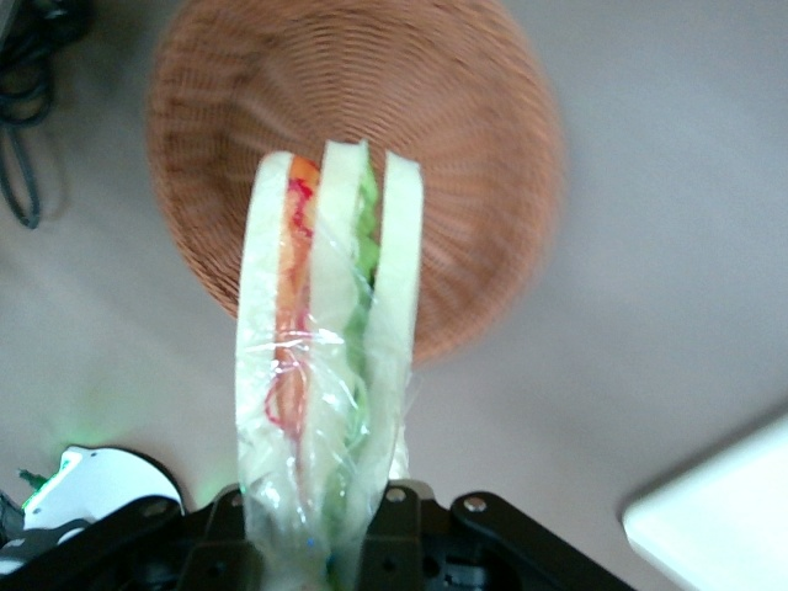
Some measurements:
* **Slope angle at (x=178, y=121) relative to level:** 57°
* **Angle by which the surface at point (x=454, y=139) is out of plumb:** 88°
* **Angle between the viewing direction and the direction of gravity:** 28°
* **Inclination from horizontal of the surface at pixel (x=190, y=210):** 55°
